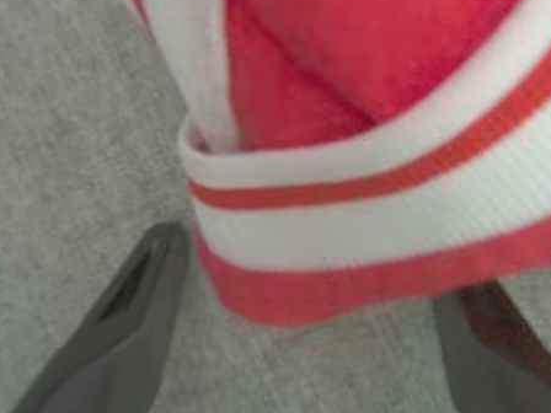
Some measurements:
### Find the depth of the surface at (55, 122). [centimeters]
11.0

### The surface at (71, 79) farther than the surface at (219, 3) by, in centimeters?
4.6

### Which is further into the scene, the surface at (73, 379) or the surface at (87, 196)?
surface at (87, 196)

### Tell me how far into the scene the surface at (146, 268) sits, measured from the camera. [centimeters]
9.7

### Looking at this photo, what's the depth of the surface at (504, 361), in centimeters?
7.9

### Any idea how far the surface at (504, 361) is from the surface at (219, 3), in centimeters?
5.7

